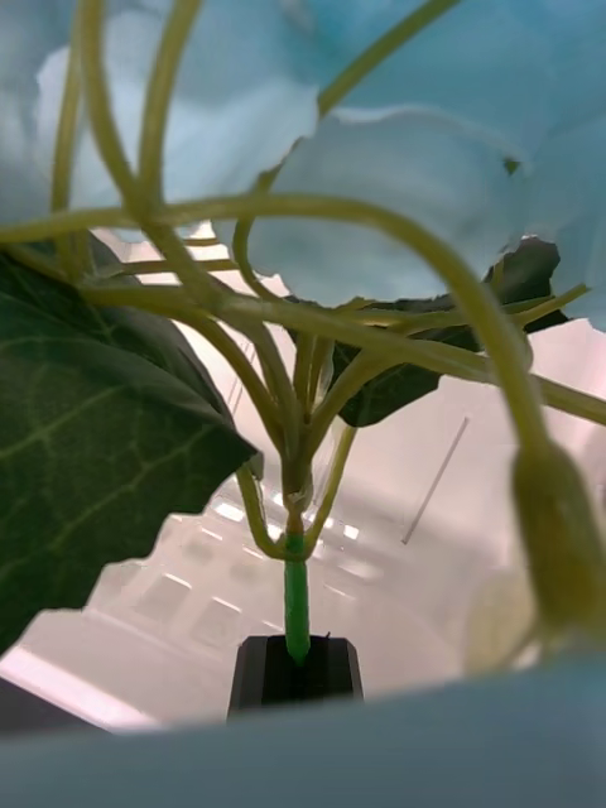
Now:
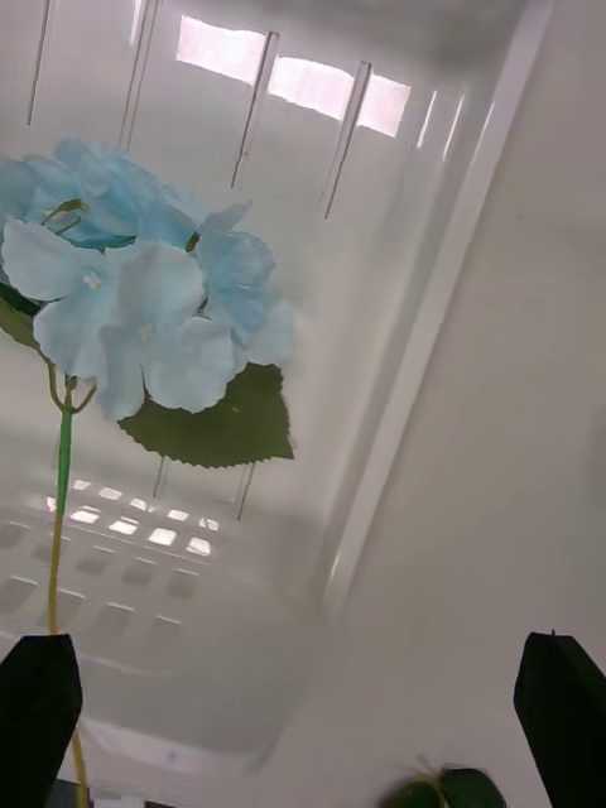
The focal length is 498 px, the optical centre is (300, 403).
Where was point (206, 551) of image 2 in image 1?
[366, 572]
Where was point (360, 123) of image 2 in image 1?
out of view
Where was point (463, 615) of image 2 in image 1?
out of view
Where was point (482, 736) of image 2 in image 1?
out of view
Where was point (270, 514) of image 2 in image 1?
[448, 543]
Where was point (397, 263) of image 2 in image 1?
out of view
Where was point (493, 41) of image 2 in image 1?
out of view
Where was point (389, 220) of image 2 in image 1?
out of view
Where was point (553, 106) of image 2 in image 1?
out of view
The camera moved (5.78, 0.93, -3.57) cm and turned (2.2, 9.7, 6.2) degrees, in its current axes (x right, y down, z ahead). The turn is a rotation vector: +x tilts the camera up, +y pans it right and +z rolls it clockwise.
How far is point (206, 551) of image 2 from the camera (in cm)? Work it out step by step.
Same point in image 1: (366, 572)
Lens distortion: small
With the camera's turn undone = (366, 572) rotated by (-2.2, -9.7, -6.2) degrees = (301, 588)
Disparity in x = 301 − 206 = 95 px
Pixels from centre = 301 − 300 = 1 px
Depth = (focal length × move right − pixels from centre × move ahead) / disparity = (498 × 5.78 − 1 × (-3.57)) / 95 = (2878.44 − (-3.57)) / 95 = 2882.01 / 95 = 30.3 cm
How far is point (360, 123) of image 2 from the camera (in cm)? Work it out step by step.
Same point in image 1: out of view, so can't triangulate
Depth ≈ 25.2 cm
